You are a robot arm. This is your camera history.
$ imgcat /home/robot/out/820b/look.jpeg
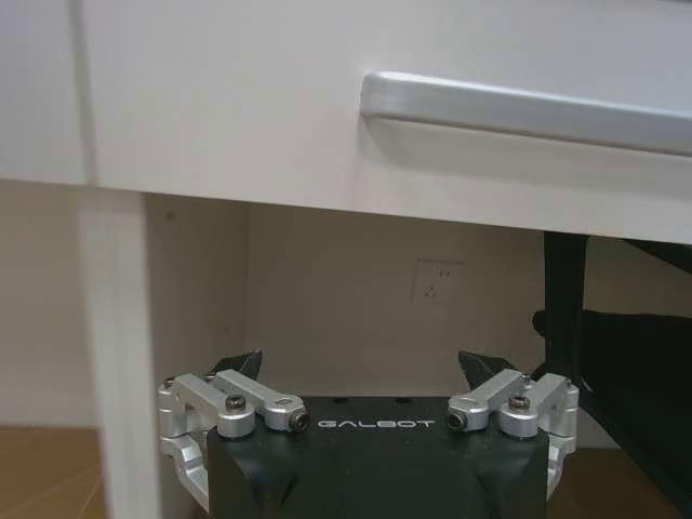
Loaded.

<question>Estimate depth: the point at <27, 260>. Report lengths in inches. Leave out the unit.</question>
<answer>27.9</answer>
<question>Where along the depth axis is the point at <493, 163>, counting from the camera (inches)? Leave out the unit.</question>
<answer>9.3</answer>
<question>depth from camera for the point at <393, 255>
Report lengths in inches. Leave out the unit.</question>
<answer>29.9</answer>
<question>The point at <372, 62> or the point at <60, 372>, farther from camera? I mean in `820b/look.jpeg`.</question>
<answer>point at <60, 372></answer>
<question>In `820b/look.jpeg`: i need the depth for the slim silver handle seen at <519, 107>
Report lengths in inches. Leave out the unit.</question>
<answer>8.3</answer>
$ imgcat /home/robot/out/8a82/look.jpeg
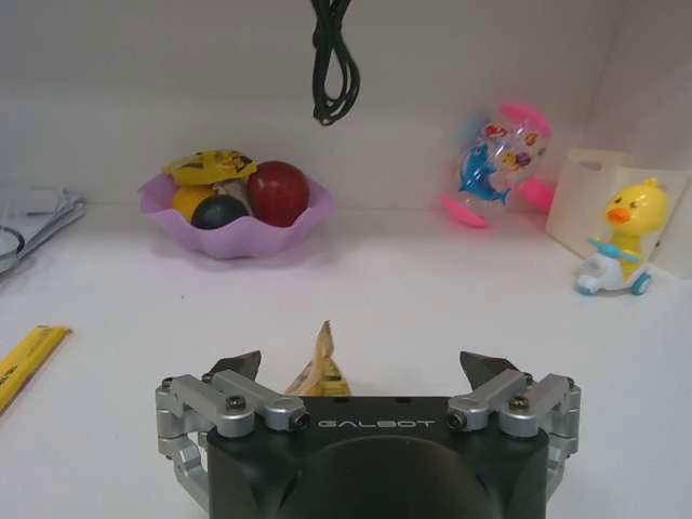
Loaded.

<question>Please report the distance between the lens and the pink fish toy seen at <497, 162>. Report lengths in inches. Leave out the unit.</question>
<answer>21.3</answer>
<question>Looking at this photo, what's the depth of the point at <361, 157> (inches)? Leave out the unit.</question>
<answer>23.3</answer>
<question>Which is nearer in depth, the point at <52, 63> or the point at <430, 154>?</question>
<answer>point at <52, 63></answer>
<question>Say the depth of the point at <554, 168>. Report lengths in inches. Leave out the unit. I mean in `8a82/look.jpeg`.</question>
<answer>25.4</answer>
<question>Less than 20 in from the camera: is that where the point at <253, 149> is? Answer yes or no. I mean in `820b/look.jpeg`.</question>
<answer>Yes.</answer>
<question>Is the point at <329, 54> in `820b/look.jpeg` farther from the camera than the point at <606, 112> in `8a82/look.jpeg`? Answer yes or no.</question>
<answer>No.</answer>
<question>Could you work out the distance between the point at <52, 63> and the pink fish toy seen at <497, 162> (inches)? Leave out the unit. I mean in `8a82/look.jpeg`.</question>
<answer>21.7</answer>
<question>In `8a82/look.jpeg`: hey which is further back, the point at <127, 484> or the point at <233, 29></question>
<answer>point at <233, 29></answer>
